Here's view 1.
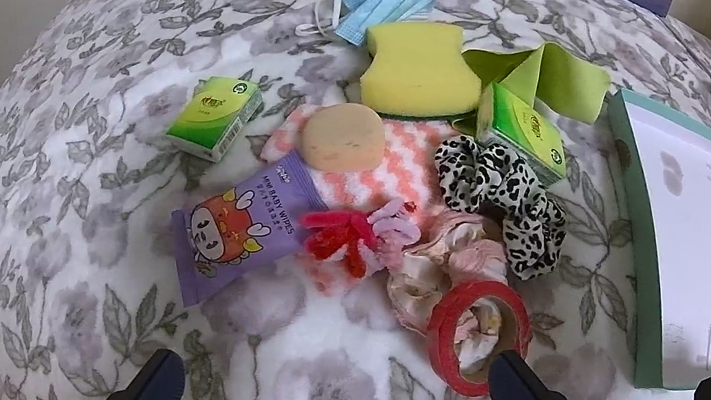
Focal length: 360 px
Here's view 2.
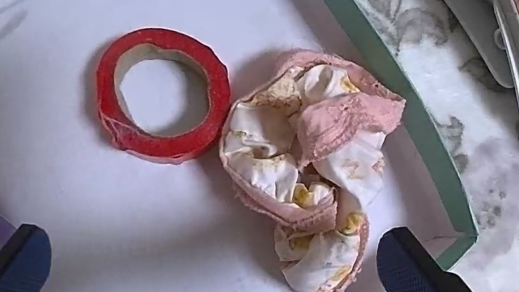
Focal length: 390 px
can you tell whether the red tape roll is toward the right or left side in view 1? Right
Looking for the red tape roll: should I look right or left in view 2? Left
